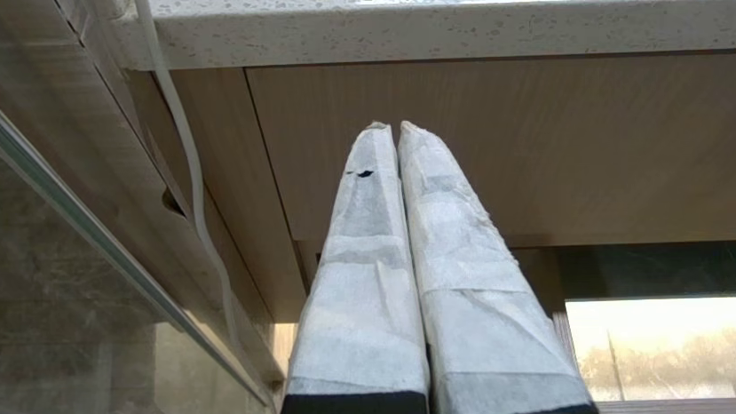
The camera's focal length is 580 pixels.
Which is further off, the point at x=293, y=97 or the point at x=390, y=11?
point at x=293, y=97
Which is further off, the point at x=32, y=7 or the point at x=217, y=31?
point at x=217, y=31
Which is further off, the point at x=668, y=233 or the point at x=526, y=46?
point at x=668, y=233
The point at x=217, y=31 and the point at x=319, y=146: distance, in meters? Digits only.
0.152
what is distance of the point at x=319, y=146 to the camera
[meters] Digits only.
0.420
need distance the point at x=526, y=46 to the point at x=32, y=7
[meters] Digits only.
0.245
